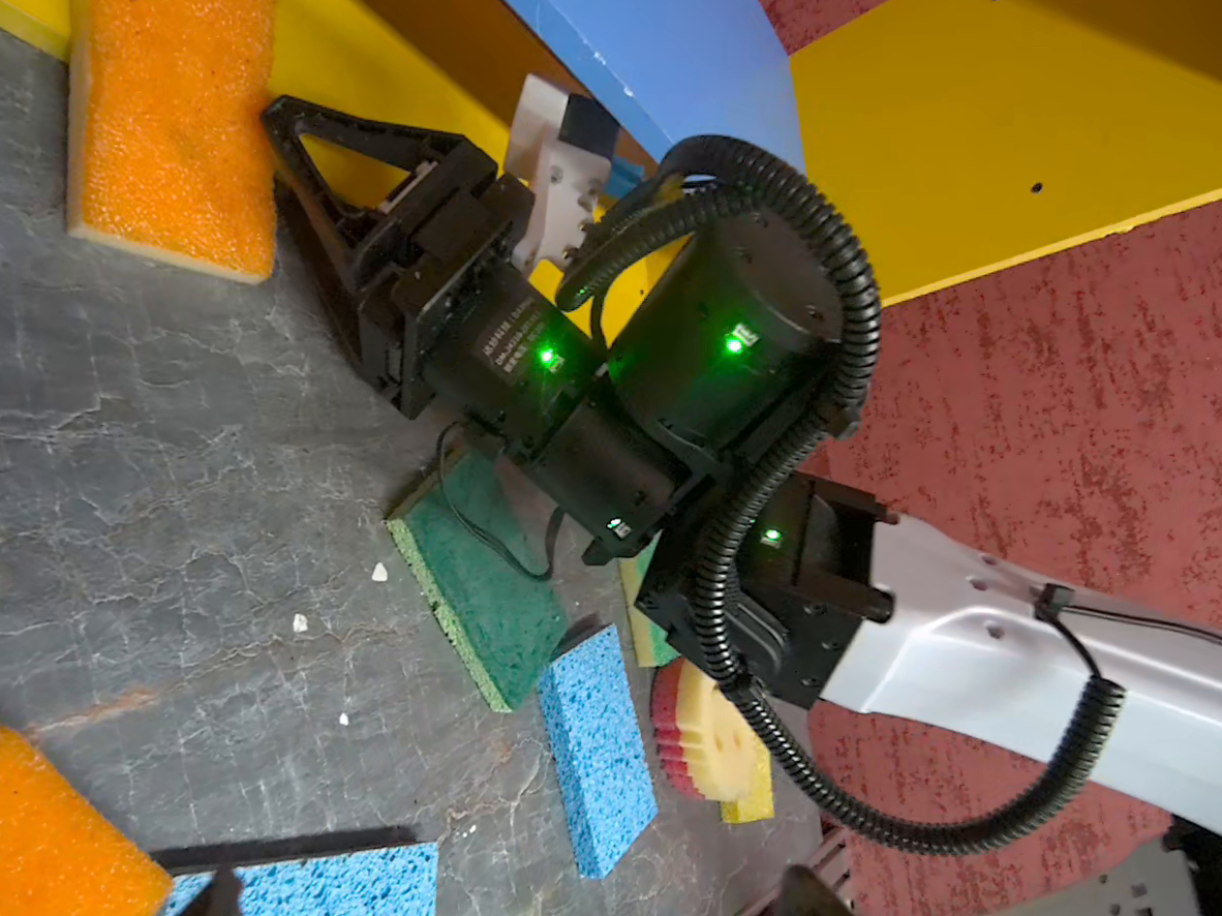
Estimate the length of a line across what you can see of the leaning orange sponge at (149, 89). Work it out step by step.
Physical size: about 7.4 cm
Endpoints: (68, 89), (271, 89)
Apparent size = 271 - 68 = 203 px
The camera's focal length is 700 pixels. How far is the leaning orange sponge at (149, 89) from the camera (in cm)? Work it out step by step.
Depth = focal length * physical size / apparent size = 700 * 7.4 / 203 = 25.5 cm
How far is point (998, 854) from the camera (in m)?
0.70
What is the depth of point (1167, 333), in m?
0.65
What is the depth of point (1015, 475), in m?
0.72
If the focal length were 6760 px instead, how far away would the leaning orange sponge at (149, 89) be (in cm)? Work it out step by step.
Depth = focal length * physical size / apparent size = 6760 * 7.4 / 203 = 246.4 cm
